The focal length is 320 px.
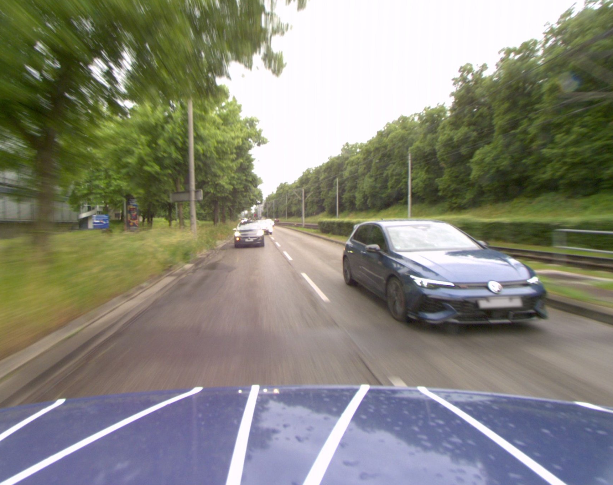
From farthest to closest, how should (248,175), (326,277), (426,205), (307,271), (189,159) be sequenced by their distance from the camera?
(426,205) → (248,175) → (189,159) → (307,271) → (326,277)

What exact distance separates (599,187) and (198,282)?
36.6 metres

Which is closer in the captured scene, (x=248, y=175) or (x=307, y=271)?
(x=307, y=271)

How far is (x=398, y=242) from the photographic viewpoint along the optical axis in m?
7.07

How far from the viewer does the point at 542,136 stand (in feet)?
112

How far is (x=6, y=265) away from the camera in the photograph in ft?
16.0

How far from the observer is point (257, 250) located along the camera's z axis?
1547 cm

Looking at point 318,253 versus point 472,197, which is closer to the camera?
point 318,253

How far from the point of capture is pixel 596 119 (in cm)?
3005

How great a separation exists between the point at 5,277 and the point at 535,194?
42199 millimetres

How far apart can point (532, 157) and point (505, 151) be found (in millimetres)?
2849

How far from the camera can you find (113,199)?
30.5m

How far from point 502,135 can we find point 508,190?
5.92 m

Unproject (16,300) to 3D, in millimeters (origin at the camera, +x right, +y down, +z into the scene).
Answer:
(-3421, 699, 3379)

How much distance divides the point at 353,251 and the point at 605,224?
10.5 metres

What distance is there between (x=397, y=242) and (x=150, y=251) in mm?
6094

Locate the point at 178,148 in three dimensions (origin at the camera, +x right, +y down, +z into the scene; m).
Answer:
(-6.44, -4.67, 15.16)

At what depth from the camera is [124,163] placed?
44.6 feet

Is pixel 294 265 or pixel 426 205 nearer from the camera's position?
pixel 294 265

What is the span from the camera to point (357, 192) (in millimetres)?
69653

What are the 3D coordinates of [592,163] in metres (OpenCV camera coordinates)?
(22.61, -6.50, 29.87)

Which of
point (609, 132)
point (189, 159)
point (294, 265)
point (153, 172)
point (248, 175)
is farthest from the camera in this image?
point (609, 132)

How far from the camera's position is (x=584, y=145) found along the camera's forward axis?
29.9m
